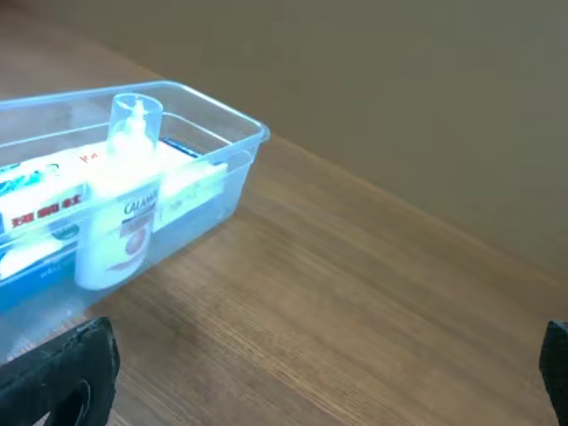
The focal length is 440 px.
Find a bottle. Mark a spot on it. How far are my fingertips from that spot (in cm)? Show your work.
Where the fingertips would meet: at (340, 341), depth ~ 9.5 cm
Bottle: at (122, 179), depth ~ 30.1 cm
Ahead = object depth - fingertip depth = 30.1 - 9.5 = 20.6 cm
Right of the fingertips ~ -14.9 cm
Down from the fingertips ~ -3.4 cm
Straight-line distance = sqrt(ahead**2 + right**2 + down**2) = sqrt(20.6**2 + (-14.9)**2 + (-3.4)**2) = 25.7 cm
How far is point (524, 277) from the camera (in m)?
0.56
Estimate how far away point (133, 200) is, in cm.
28.5
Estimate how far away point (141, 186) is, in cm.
28.4
